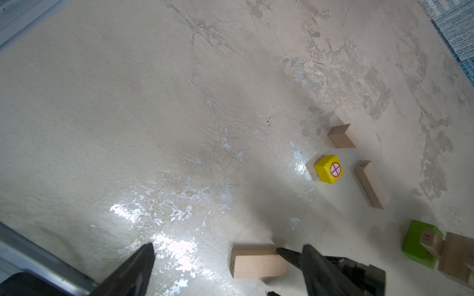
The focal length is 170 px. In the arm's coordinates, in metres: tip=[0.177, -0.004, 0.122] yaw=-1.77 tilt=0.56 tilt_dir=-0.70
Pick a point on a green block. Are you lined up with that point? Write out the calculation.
Green block: pixel (418, 243)
Going straight down, the gripper lands at: (198, 188)
Offset right in the image ≈ 0.372 m
Offset up in the image ≈ -0.110 m
Image right, in the arm's axes = (cos(yaw), sin(yaw)) = (cos(-1.77), sin(-1.77)) = (-0.198, -0.980)
Image up, in the arm's axes = (-sin(yaw), cos(yaw)) = (0.980, -0.198)
Move = offset right * image right + offset up * image up = 0.372 * (-0.198, -0.980) + (-0.110) * (0.980, -0.198) = (-0.181, -0.343) m
New position = tip + move = (0.177, -0.004) + (-0.181, -0.343) = (-0.004, -0.347) m
Distance to move = sqrt((-0.181)^2 + (-0.343)^2) = 0.388 m
Lined up (within 0.02 m)? 0.388 >= 0.02, so no
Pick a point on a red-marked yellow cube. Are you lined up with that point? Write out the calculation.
Red-marked yellow cube: pixel (329, 169)
Going straight down, the gripper lands at: (198, 188)
Offset right in the image ≈ 0.185 m
Offset up in the image ≈ 0.017 m
Image right, in the arm's axes = (cos(yaw), sin(yaw)) = (cos(-1.77), sin(-1.77)) = (-0.198, -0.980)
Image up, in the arm's axes = (-sin(yaw), cos(yaw)) = (0.980, -0.198)
Move = offset right * image right + offset up * image up = 0.185 * (-0.198, -0.980) + 0.017 * (0.980, -0.198) = (-0.020, -0.185) m
New position = tip + move = (0.177, -0.004) + (-0.020, -0.185) = (0.157, -0.189) m
Distance to move = sqrt((-0.020)^2 + (-0.185)^2) = 0.186 m
Lined up (within 0.02 m)? 0.186 >= 0.02, so no
